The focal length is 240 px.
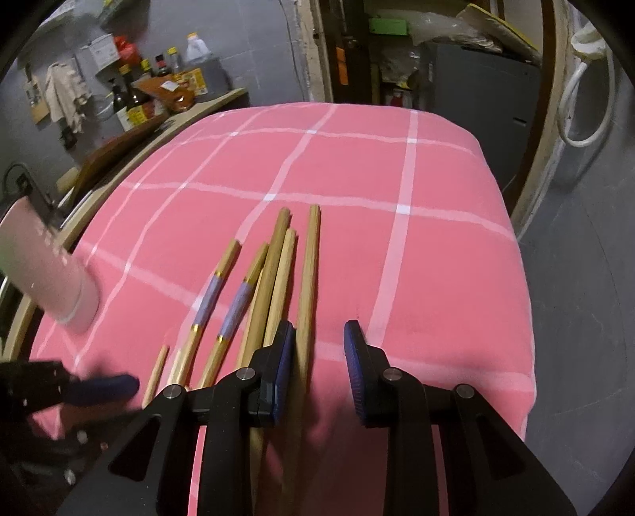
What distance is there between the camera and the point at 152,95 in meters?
0.526

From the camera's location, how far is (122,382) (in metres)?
0.109

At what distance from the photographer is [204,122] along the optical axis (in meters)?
0.364

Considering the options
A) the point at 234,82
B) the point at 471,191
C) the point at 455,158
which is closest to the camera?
the point at 471,191

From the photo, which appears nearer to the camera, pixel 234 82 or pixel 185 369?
pixel 185 369

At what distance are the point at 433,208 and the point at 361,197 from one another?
0.176ft

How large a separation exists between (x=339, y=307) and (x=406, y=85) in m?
1.748

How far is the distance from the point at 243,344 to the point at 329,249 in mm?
77

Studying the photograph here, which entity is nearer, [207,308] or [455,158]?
[207,308]

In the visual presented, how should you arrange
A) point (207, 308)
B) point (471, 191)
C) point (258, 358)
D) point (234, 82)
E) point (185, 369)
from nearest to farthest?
point (258, 358) → point (185, 369) → point (207, 308) → point (471, 191) → point (234, 82)

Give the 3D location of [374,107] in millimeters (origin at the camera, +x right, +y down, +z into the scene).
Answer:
(80, -215, 276)

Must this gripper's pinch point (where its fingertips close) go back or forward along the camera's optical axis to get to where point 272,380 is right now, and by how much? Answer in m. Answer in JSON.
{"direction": "back", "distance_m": 0.052}

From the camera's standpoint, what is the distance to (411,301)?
0.408 ft

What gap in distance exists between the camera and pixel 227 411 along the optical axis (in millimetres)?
60

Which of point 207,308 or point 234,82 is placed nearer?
point 207,308

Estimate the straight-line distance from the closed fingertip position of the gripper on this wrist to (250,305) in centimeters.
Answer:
4.2

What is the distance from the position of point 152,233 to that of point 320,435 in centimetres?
21.3

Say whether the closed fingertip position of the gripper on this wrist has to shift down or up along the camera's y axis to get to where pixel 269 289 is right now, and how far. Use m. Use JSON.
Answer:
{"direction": "up", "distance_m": 0.023}

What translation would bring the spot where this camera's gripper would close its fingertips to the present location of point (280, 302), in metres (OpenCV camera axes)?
(-0.020, -0.016, 0.004)

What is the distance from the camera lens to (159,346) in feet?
0.426

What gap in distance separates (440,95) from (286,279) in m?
1.005

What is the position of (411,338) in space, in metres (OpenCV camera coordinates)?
(0.049, 0.037, 0.114)

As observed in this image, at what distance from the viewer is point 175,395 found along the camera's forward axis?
0.063 meters

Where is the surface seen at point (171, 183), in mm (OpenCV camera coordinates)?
(-164, -94, 234)

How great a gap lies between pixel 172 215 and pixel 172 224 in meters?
0.013

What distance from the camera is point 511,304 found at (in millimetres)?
110

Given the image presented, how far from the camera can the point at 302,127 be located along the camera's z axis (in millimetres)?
253
